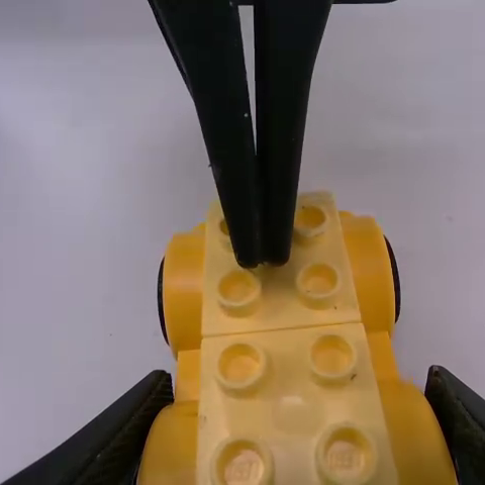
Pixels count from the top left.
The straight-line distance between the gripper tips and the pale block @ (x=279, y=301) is 1.1 inches.
